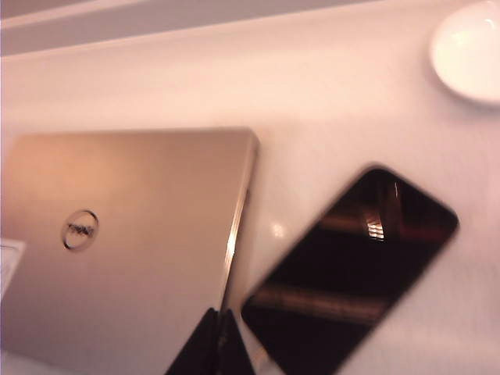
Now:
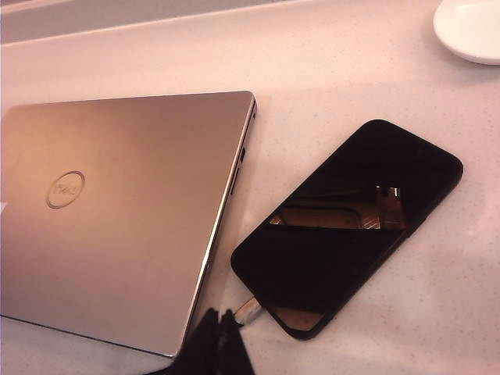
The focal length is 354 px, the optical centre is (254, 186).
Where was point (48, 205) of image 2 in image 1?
[65, 245]
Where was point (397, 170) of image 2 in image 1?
[394, 219]
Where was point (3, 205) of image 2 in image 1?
[22, 244]
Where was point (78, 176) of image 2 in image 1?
[90, 215]
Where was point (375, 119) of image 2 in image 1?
[374, 160]
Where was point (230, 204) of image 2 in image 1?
[238, 247]
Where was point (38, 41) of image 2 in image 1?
[36, 55]
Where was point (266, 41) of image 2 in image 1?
[265, 65]
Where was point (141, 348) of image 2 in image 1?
out of view
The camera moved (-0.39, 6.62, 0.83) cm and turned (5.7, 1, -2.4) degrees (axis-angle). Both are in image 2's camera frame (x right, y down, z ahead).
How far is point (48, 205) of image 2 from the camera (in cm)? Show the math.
In image 1: (65, 245)
Lens distortion: small
Without the rotation = (65, 245) rotated by (-5.7, -1, 2.4) degrees = (50, 274)
Disparity in y = 274 - 205 = 69 px
Pixels from centre = 274 - 186 = 88 px
Depth = (focal length * move down - pixels from centre * move ahead) / disparity = (354 * 6.62 - 88 * 0.83) / 69 = (2343.48 - 73.04) / 69 = 2270.44 / 69 = 32.9 cm
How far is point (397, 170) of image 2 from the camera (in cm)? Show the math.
In image 1: (394, 219)
Lens distortion: small
Without the rotation = (394, 219) rotated by (-5.7, -1, 2.4) degrees = (387, 260)
Disparity in y = 260 - 170 = 90 px
Pixels from centre = 260 - 186 = 74 px
Depth = (focal length * move down - pixels from centre * move ahead) / disparity = (354 * 6.62 - 74 * 0.83) / 90 = (2343.48 - 61.42) / 90 = 2282.06 / 90 = 25.4 cm
